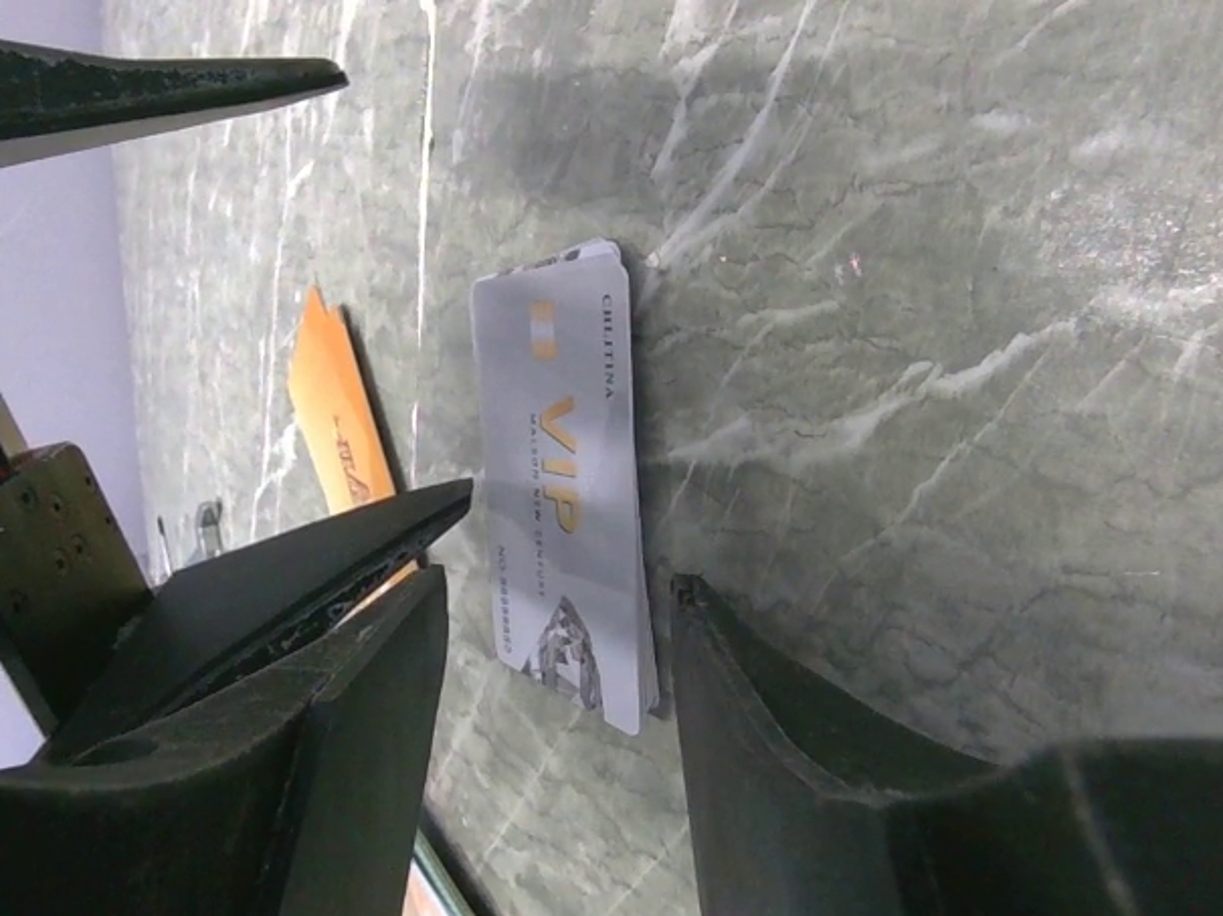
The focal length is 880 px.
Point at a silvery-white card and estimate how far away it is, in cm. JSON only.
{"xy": [552, 308], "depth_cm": 16.8}
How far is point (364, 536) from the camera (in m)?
0.189
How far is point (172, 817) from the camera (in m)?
0.052
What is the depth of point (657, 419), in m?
0.154
